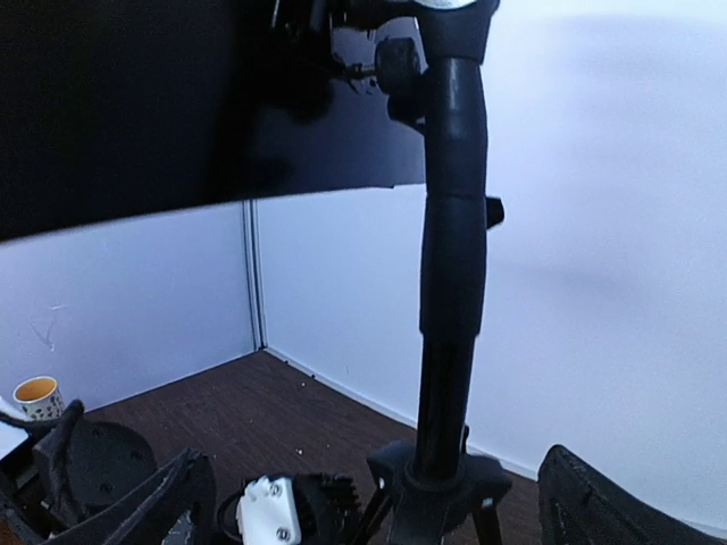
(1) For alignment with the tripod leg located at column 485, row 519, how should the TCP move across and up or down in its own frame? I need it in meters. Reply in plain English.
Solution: It's 0.054 m right and 0.083 m down in the gripper's frame.
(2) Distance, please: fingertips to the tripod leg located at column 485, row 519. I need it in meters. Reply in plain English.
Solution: It measures 0.103 m.
